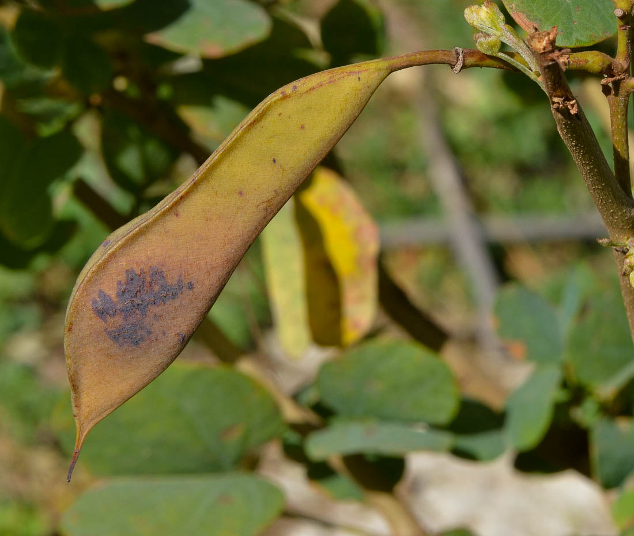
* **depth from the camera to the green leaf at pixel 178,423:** 30.5 centimeters
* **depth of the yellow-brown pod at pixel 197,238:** 19.1 centimeters
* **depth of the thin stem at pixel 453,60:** 18.2 centimeters
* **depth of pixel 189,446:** 30.9 centimeters
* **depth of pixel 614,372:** 31.0 centimeters
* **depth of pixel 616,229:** 18.7 centimeters
